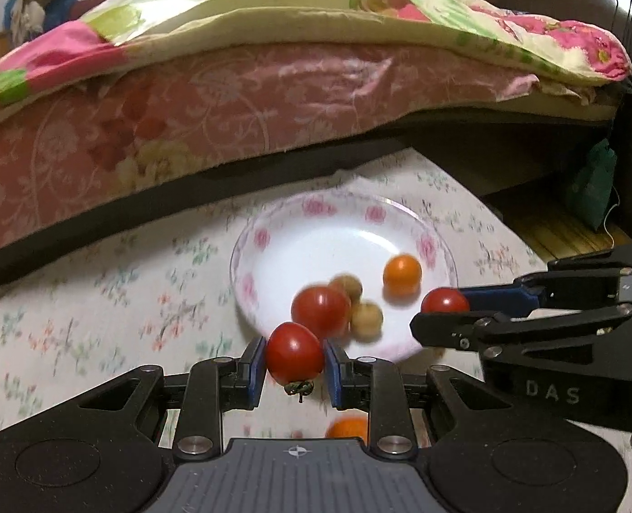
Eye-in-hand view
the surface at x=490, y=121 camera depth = 50 centimetres.
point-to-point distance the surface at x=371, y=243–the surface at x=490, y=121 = 38 centimetres.
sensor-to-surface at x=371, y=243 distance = 32 centimetres.
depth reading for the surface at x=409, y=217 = 31 centimetres.
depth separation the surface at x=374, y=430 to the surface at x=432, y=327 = 9 centimetres.
